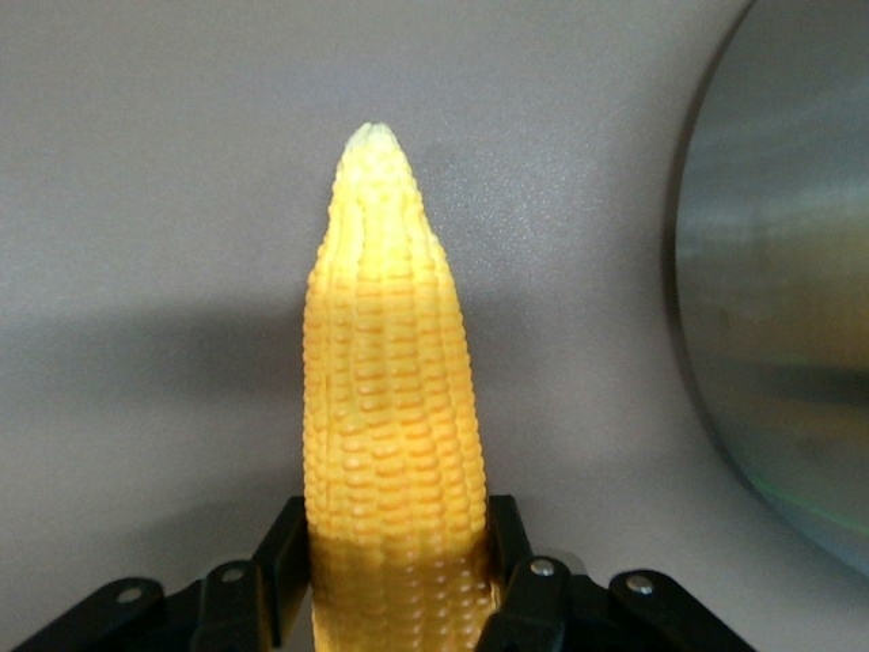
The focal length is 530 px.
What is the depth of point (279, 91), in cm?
14.6
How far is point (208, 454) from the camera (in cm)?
15.5
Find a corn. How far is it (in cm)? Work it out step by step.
Location: (394, 454)
Endpoints: (304, 394), (470, 383)
Span in the image = sqrt((470 - 304)**2 + (394 - 383)**2) = 166 px
Physical span ~ 4.3 cm
Distance = focal length * physical span / span in the image = 530 * 4.3 / 166 = 13.7 cm
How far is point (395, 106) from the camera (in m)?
0.149
